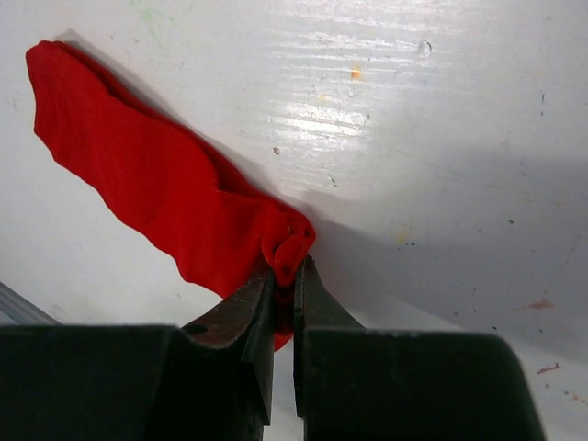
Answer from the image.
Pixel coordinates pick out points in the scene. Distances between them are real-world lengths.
A straight line from the spot at pixel column 274, row 299 to the spot at pixel column 500, row 382 would be 7.1 centimetres long.
A straight line from the spot at pixel column 515, row 258 to the spot at pixel column 197, row 323 would be 9.5 centimetres long.
A straight line from the spot at pixel column 61, row 13 to the spot at pixel column 523, row 328 would be 23.5 centimetres long.
The spot at pixel column 523, row 328 sits deeper in the scene than the spot at pixel column 312, row 297, by 2.3 centimetres.
